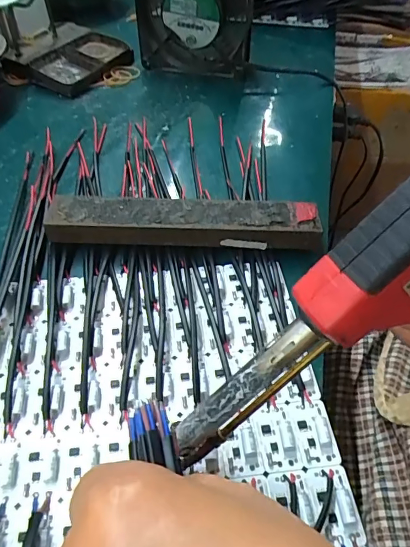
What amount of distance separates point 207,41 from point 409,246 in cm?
40.4

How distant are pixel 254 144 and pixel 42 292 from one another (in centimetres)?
24.1

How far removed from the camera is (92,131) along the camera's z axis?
0.410 meters

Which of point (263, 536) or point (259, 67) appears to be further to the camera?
point (259, 67)

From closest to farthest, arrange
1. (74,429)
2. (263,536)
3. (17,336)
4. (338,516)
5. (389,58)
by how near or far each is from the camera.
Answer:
(263,536) < (338,516) < (74,429) < (17,336) < (389,58)

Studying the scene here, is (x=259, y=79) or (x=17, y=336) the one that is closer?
(x=17, y=336)

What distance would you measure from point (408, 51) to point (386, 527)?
127.6 centimetres

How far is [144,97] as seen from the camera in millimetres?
464

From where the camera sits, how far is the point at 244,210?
0.306 m

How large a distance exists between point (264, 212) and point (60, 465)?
0.658 ft

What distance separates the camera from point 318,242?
30.2 cm

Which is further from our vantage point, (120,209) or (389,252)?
(120,209)

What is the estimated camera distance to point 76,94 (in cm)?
46.1

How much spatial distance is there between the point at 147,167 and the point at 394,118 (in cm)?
92.1

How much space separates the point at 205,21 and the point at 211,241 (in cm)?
27.8

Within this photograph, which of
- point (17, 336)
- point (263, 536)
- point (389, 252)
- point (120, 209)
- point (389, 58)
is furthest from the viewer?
point (389, 58)

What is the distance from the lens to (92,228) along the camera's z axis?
0.298 metres

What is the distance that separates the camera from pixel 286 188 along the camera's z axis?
368 mm

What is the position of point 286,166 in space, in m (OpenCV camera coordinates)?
(0.072, -0.095, 0.383)

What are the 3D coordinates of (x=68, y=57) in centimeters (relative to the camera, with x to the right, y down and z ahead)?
(-15.8, -24.9, 49.7)

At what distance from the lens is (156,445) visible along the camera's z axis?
0.153 m

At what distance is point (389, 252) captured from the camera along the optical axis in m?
0.153

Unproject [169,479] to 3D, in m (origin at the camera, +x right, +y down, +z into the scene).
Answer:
(-0.010, 0.060, 0.126)
